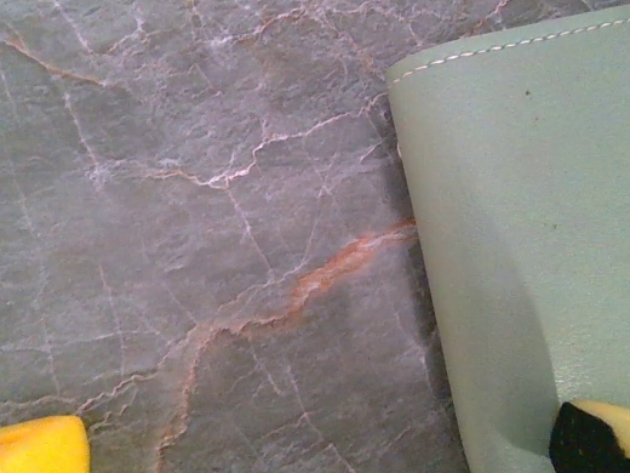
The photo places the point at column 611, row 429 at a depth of 8 centimeters.
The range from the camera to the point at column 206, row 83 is 11 centimeters.
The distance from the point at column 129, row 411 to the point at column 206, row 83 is 7 centimeters.
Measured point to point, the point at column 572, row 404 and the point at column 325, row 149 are 7 centimeters apart.
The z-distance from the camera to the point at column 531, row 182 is 9 centimeters.
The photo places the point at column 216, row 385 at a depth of 10 centimeters.
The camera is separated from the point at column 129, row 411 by 10 centimeters.
